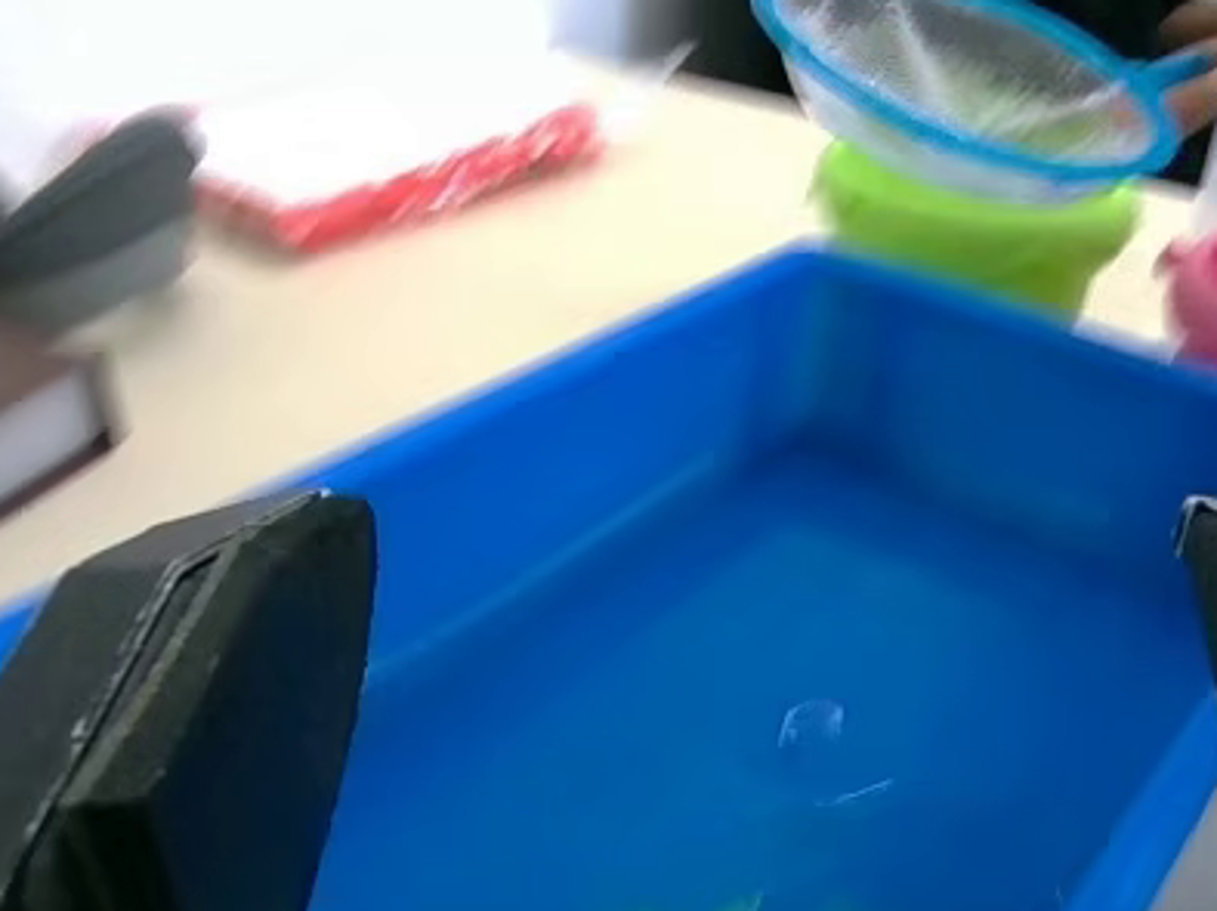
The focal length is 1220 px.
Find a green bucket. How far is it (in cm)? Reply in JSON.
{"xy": [1027, 251], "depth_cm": 36.2}
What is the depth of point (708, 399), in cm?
35.9
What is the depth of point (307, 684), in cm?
7.9
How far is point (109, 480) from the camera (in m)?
0.386
